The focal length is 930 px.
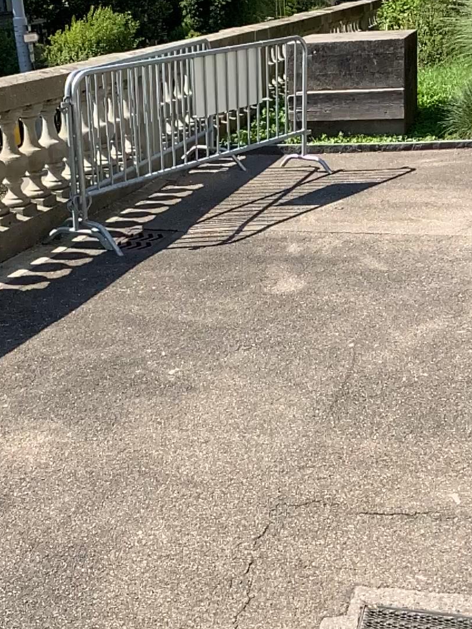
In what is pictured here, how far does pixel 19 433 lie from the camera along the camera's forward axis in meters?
3.53

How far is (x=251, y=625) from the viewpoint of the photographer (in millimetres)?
2385

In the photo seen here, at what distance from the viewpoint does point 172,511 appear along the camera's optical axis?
2914mm

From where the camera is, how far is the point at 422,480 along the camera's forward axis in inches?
115

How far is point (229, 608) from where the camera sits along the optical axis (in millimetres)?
2453

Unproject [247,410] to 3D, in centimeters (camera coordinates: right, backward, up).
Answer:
(4, -355, -36)

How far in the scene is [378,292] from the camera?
470 cm

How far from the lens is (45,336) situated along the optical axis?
4490mm

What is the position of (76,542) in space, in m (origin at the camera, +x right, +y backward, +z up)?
(-0.47, -2.80, -0.66)

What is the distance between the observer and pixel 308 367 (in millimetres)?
3887

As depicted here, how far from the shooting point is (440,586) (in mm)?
2437

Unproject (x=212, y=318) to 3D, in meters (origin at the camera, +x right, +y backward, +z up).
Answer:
(-0.12, -4.55, -0.02)
